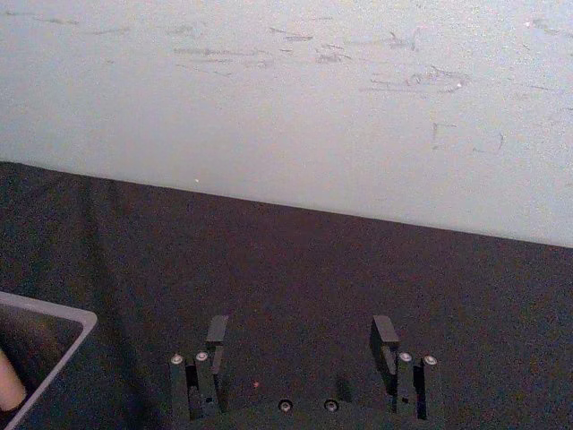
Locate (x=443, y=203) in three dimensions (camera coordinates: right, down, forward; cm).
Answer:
(17.6, -1.3, 38.8)

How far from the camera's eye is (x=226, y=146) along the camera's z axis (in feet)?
1.31

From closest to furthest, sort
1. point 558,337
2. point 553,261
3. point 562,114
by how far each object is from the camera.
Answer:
1. point 558,337
2. point 562,114
3. point 553,261

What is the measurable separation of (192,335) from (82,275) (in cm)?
12.3

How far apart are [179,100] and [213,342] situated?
305 mm

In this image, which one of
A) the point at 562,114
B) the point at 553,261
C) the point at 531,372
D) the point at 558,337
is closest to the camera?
the point at 531,372

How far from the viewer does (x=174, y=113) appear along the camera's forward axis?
38.7 cm

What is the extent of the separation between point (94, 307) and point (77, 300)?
0.059 feet

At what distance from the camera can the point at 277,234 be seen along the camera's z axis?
0.37 metres

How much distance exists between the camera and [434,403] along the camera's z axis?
0.12m

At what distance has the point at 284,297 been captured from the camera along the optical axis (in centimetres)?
30.2

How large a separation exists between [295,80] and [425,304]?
0.788 ft

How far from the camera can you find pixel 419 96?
13.02 inches

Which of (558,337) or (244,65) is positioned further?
(244,65)

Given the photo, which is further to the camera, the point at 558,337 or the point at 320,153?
the point at 320,153

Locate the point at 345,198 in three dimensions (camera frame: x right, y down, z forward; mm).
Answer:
(70, -19, 407)

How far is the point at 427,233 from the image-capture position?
388 mm

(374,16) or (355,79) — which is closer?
(374,16)

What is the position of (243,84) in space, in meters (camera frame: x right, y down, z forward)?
(-0.041, -0.132, 0.355)

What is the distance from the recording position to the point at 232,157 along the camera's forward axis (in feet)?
1.33

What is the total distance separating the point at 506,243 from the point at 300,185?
9.18 inches

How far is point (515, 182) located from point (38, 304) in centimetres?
40.8

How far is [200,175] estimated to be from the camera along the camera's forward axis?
427 mm
